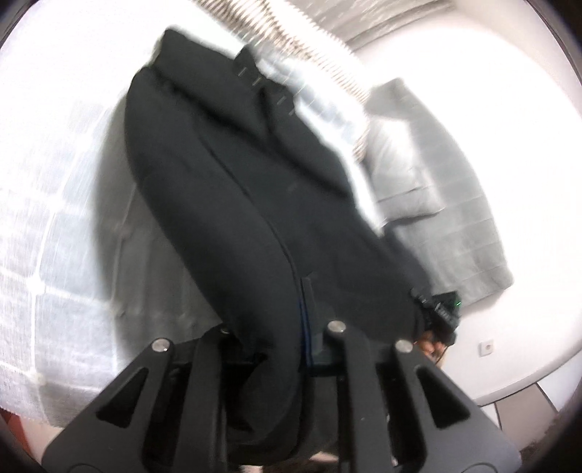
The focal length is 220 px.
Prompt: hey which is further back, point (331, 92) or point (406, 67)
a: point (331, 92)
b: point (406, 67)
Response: b

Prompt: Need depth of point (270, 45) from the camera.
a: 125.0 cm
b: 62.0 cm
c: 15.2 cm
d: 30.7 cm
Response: b

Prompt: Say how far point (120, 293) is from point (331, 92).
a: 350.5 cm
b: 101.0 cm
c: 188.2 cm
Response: b

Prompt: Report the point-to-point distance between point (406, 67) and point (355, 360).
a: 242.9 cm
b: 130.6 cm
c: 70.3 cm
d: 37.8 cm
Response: a

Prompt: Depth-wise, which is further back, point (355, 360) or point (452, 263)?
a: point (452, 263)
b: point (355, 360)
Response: a

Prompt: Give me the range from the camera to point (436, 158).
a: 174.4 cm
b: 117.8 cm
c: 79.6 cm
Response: b

